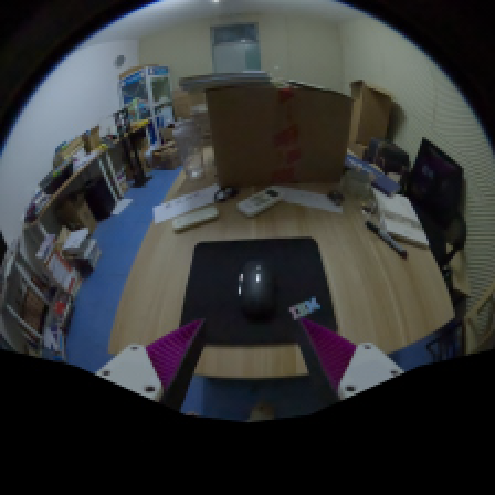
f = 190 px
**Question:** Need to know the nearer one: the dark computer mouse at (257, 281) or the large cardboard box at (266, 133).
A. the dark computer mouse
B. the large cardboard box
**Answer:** A

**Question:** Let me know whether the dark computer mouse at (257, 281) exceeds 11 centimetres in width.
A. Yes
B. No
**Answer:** B

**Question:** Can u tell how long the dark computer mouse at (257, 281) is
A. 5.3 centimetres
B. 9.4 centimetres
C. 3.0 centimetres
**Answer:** B

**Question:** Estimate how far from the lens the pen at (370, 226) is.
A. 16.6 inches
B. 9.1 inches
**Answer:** A

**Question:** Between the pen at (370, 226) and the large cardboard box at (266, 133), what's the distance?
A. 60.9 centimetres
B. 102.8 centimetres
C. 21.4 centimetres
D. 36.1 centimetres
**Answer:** D

